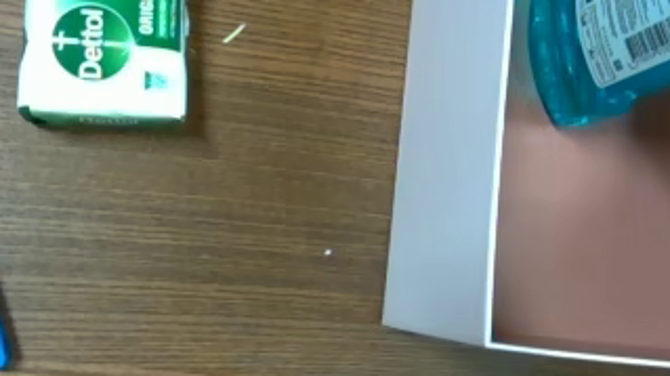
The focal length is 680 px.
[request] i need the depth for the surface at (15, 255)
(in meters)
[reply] ~0.255m.
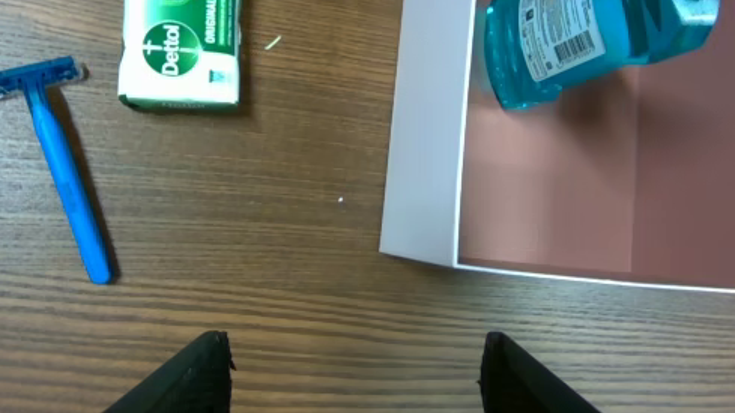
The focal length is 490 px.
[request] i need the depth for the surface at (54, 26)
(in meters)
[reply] ~0.243m.
